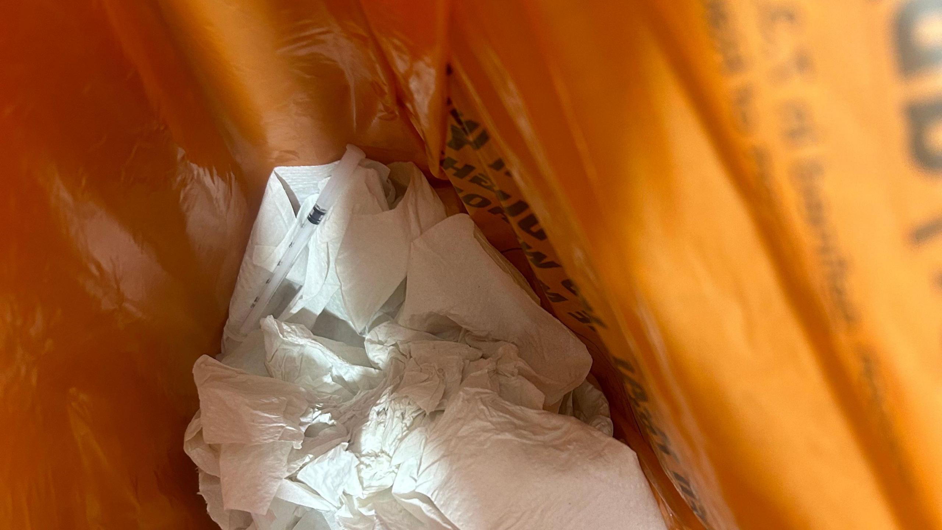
Estimate the physical length of the syringe at (303, 233) from the picture.
Answer: 110 mm.
How far away from the viewer does the syringe at (303, 233) sit?
Answer: 332 mm.
